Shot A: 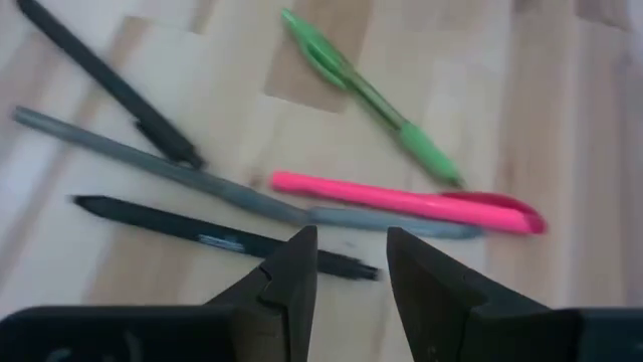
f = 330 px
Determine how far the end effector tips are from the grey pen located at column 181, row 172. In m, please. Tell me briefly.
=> Distance is 0.093 m.
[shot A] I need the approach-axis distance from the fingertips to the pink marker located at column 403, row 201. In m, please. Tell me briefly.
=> Approximately 0.050 m.
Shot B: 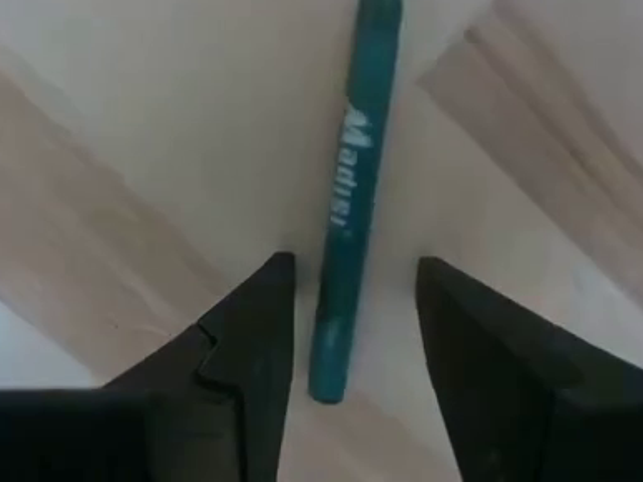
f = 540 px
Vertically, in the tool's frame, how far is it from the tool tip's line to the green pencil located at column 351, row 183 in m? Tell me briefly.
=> Moving 0.022 m up aligns it.
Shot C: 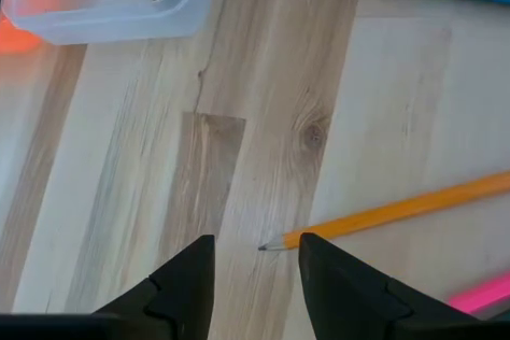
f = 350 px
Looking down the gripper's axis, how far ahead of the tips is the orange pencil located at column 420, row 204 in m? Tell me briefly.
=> The orange pencil located at column 420, row 204: 0.041 m.
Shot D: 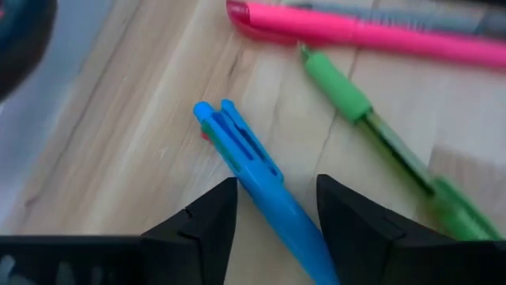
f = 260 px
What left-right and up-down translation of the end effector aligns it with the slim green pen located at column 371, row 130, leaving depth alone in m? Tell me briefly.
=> Move the gripper 0.035 m right and 0.027 m up.
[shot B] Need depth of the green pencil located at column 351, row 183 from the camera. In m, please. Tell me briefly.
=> It's roughly 0.098 m from the lens.
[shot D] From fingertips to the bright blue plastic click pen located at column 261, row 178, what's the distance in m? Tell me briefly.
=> 0.019 m, roughly.
